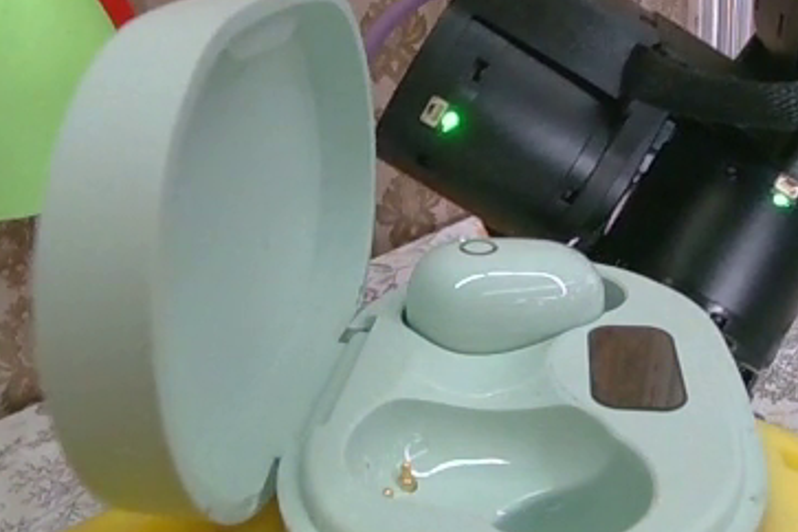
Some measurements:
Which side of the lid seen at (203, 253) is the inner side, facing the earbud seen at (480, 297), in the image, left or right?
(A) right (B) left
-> A
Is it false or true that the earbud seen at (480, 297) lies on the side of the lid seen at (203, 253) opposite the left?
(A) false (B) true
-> B
